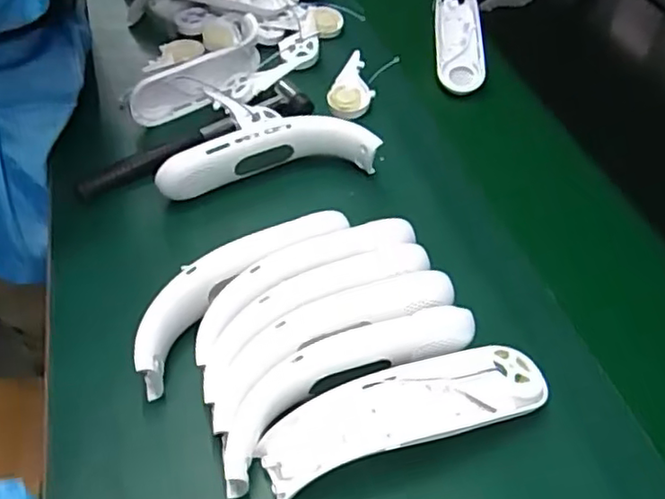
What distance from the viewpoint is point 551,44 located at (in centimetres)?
189.6

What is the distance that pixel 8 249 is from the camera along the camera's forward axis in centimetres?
58.3

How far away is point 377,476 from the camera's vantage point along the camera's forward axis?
0.40m

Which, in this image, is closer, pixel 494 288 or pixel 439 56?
pixel 494 288

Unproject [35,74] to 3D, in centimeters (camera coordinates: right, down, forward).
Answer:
(-27.2, -16.1, 56.1)

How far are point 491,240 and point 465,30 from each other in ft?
0.94

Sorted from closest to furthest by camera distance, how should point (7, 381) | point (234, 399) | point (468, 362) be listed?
1. point (234, 399)
2. point (468, 362)
3. point (7, 381)

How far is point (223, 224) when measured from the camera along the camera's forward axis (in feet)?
1.84

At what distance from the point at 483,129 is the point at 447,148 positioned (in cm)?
5.2

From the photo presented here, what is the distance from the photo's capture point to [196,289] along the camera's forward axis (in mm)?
441

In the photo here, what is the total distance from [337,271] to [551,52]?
1.73 metres

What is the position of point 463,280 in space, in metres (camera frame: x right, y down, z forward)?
(0.113, 0.027, 0.548)

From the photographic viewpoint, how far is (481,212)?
0.62 meters

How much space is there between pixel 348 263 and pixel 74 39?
39.2 cm

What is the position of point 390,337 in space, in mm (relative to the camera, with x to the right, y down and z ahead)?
(38, 58, 415)

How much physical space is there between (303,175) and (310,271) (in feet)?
0.56

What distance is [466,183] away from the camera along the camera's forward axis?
2.098 ft

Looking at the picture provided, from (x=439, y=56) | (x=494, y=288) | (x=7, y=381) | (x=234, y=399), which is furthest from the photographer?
(x=7, y=381)

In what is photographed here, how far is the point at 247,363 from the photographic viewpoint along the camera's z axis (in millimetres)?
401

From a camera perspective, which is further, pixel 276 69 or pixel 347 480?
pixel 276 69

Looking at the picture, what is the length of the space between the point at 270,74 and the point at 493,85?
258 mm

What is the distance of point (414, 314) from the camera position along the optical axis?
423 millimetres

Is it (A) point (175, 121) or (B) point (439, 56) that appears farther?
(B) point (439, 56)
